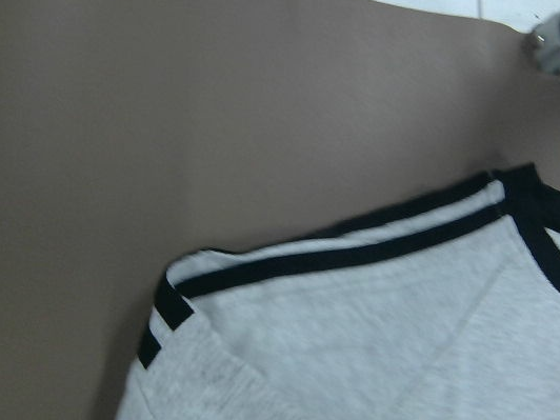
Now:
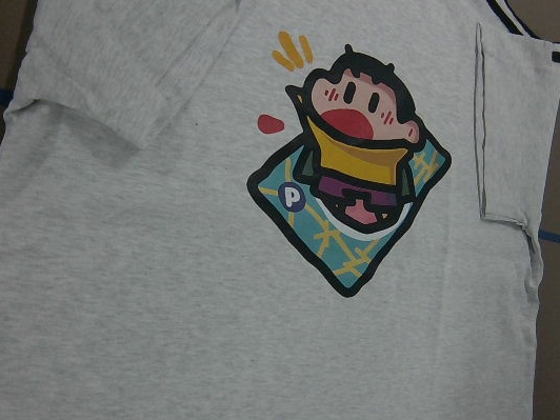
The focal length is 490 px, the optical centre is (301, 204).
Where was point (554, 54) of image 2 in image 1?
out of view
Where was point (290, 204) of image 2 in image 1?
out of view
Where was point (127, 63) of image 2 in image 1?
out of view
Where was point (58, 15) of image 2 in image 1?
out of view
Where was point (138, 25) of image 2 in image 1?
out of view
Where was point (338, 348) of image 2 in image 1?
out of view
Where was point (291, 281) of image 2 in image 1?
out of view
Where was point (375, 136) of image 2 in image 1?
out of view
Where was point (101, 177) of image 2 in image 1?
out of view
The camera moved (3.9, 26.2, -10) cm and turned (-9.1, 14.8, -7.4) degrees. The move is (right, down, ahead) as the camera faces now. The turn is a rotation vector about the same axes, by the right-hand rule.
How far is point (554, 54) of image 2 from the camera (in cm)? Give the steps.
In image 1: out of view, so can't triangulate
Depth ≈ 58.6 cm
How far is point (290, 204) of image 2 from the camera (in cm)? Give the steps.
In image 1: out of view, so can't triangulate
Depth ≈ 39.0 cm
